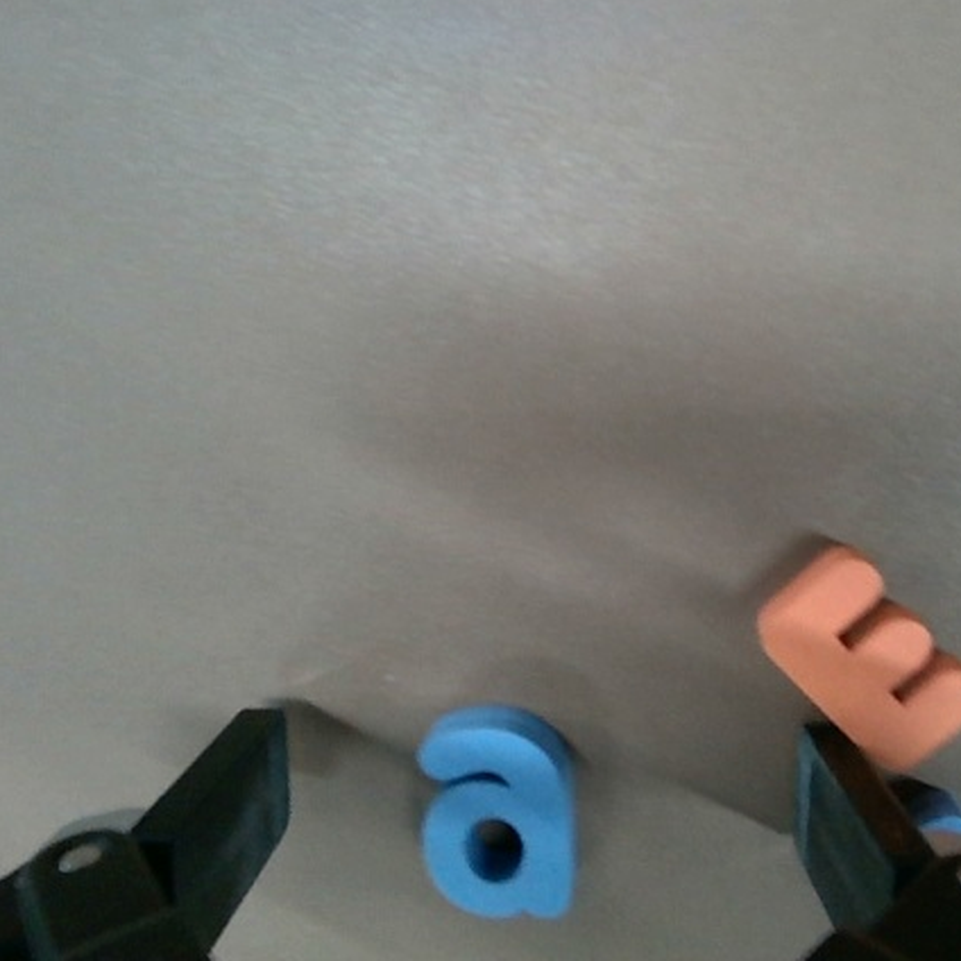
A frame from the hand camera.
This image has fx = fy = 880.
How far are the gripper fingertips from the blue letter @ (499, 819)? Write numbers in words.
Two centimetres
